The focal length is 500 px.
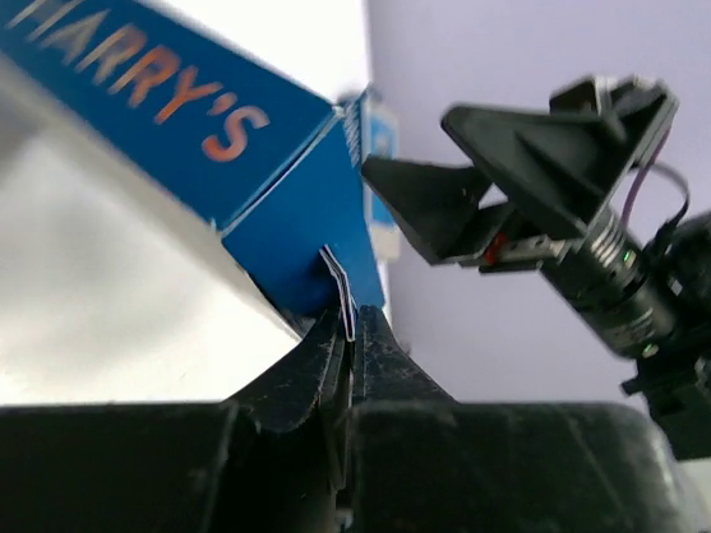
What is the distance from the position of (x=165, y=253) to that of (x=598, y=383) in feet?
1.993

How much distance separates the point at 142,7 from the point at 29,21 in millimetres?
28

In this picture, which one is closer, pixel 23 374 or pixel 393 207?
pixel 23 374

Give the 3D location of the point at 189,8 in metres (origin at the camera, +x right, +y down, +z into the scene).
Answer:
(-0.128, -0.199, 0.384)

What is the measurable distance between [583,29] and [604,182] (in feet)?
1.670

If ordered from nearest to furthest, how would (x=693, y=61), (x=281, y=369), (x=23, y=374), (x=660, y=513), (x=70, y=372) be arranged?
(x=660, y=513) < (x=281, y=369) < (x=23, y=374) < (x=70, y=372) < (x=693, y=61)

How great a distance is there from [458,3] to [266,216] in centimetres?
70.2

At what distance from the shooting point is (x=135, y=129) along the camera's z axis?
106 millimetres

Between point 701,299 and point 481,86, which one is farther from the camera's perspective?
point 481,86

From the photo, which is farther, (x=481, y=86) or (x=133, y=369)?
(x=481, y=86)

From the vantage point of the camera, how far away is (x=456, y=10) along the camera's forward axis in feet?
2.249

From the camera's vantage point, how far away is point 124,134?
10.6cm

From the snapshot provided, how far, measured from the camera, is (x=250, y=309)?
435 millimetres

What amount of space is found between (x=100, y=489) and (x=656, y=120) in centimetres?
28.2

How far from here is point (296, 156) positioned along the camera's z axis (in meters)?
0.100

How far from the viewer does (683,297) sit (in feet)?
0.926

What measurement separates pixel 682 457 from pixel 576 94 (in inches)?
9.78

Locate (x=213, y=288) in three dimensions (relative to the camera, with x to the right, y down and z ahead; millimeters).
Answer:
(-110, 17, 392)

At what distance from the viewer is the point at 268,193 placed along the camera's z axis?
99 mm

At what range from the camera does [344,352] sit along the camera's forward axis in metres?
0.107

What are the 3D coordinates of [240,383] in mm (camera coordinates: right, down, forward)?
(-95, 96, 417)

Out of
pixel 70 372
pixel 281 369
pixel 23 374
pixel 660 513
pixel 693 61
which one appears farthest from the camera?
pixel 693 61

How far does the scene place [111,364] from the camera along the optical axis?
0.303m
